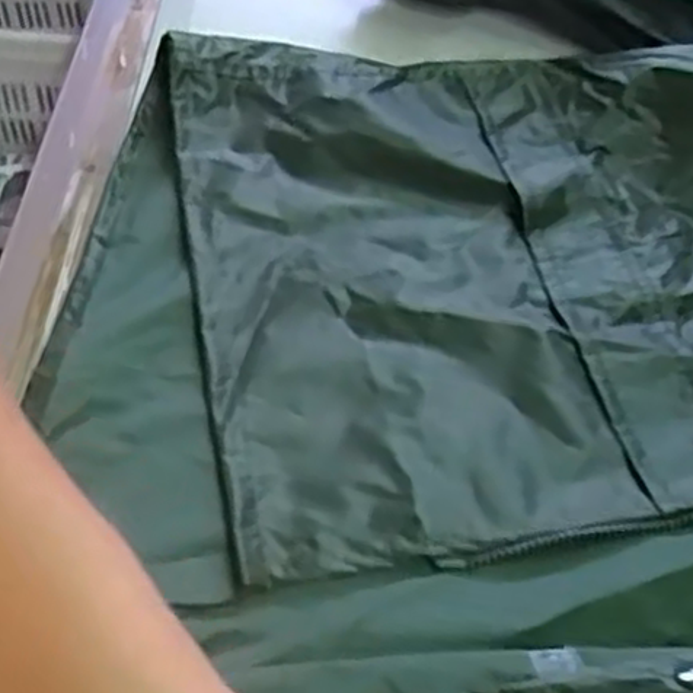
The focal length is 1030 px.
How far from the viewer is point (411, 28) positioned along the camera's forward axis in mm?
736

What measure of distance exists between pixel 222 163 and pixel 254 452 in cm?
20.1

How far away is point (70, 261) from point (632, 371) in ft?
1.00

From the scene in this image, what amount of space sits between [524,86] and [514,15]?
100 millimetres

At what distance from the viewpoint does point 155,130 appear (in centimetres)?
62.0

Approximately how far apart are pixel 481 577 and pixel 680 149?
0.31 m

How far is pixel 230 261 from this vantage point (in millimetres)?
557

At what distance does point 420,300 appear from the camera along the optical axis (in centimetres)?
55.2

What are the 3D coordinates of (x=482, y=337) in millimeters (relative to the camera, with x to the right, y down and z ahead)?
(70, -5, 531)

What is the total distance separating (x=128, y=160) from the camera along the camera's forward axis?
0.61m

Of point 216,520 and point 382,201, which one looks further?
point 382,201

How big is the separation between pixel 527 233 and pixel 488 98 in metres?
0.12

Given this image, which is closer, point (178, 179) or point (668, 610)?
point (668, 610)

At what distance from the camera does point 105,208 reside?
58.2 centimetres

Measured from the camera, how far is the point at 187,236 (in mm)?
567

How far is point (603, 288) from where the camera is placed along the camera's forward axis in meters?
0.56

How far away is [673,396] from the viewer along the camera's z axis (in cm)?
50.9

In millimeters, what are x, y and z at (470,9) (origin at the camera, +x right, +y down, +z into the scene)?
(90, -246, 731)

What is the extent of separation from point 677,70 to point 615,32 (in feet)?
0.26

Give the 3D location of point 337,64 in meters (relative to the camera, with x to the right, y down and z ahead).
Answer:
(-0.006, -0.185, 0.664)

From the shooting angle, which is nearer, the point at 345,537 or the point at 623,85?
the point at 345,537

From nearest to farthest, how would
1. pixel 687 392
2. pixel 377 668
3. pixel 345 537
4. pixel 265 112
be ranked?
pixel 377 668
pixel 345 537
pixel 687 392
pixel 265 112

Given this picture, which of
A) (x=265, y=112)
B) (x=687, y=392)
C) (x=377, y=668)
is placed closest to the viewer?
(x=377, y=668)
